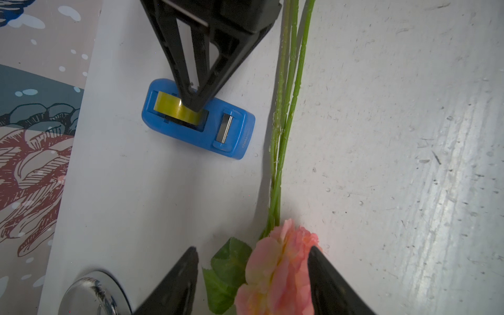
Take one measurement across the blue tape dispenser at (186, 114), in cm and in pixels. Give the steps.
True span ≈ 12.1 cm
Endpoints: (146, 98), (249, 140)
Span in the image = √((249 − 146)² + (140 − 98)²) = 111 px
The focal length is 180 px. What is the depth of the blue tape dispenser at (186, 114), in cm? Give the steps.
Depth = focal length × true span / span in the image = 180 × 12.1 / 111 = 19.6 cm
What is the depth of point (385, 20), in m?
0.164
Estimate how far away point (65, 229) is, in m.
0.314
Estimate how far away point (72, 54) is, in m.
0.324
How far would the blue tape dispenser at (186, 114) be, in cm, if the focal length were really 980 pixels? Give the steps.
Depth = focal length × true span / span in the image = 980 × 12.1 / 111 = 106.8 cm
